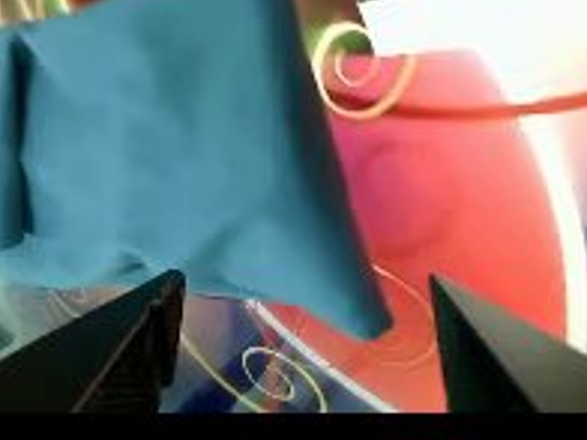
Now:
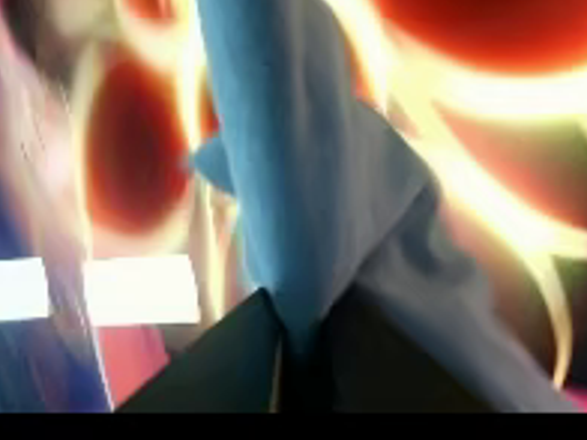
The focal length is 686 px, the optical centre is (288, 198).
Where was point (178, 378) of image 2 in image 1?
on the gripper
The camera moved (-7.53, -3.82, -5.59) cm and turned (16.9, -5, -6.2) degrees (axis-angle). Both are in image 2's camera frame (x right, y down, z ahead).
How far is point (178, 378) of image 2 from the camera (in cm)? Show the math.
Same point in image 1: it moves with the camera, so can't triangulate
Depth ≈ 11.0 cm
